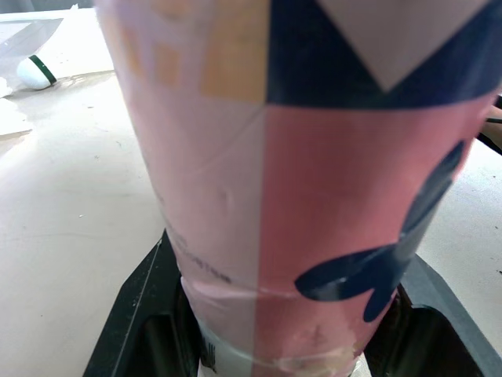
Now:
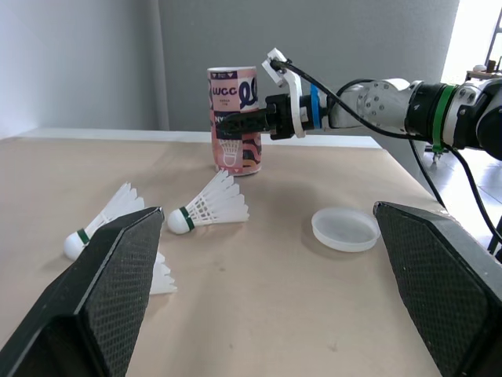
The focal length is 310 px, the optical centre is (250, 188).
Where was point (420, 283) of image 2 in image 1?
on the gripper
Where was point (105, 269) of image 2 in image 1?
on the gripper
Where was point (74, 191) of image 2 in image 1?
out of view
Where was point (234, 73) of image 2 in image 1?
out of view
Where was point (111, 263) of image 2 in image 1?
on the gripper
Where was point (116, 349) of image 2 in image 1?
on the gripper
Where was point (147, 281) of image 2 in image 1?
on the gripper
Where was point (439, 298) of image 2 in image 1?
on the gripper
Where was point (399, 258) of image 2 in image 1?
on the gripper
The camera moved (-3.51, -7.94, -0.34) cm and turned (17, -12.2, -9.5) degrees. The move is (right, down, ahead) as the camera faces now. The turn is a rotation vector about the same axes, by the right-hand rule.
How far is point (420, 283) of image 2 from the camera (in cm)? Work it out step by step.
Match in image 1: it moves with the camera, so can't triangulate
Depth by eye: about 7.6 cm
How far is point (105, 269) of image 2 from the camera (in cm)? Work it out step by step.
Match in image 1: it moves with the camera, so can't triangulate
Depth by eye: about 6.3 cm
